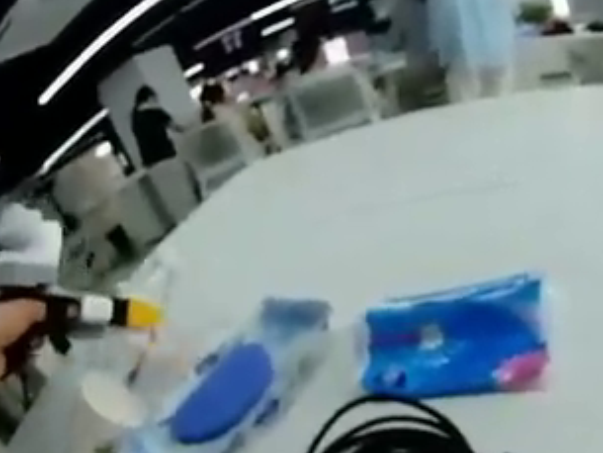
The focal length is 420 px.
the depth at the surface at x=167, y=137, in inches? Its depth is about 133.4 inches.
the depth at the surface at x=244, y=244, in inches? Its depth is about 25.8 inches.
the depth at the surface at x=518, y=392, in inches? Its depth is about 8.4 inches.
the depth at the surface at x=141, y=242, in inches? Its depth is about 168.4 inches.
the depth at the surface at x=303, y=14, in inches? Its depth is about 123.8 inches.
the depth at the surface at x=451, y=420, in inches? Its depth is about 8.6 inches.
